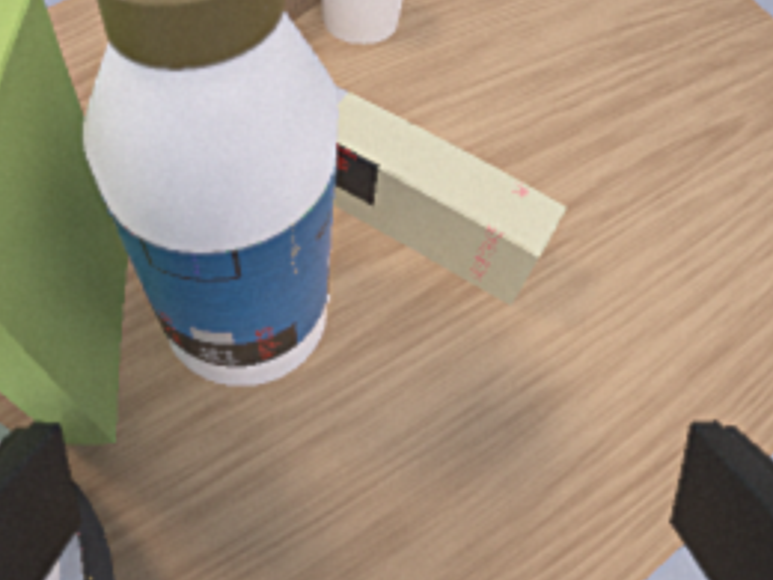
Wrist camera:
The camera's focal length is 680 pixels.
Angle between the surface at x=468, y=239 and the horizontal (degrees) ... 90 degrees
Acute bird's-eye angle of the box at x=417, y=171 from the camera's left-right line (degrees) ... 31 degrees
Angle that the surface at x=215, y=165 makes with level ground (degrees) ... 64 degrees
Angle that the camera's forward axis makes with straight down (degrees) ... 28 degrees
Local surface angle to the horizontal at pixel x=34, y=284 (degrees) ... 90 degrees
